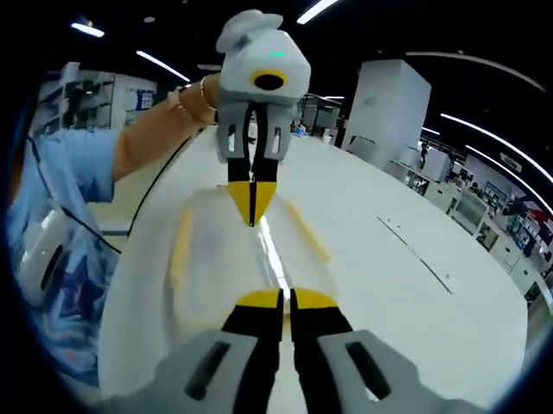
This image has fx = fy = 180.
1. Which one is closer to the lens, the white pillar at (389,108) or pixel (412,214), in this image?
I'd say pixel (412,214).
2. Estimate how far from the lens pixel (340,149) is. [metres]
Its depth is about 1.449 m.
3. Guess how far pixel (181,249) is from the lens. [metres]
Its depth is about 0.229 m.
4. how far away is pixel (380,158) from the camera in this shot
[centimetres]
I'd say 259.1 cm.
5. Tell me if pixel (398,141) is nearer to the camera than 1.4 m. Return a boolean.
False
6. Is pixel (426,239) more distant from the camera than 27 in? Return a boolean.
False
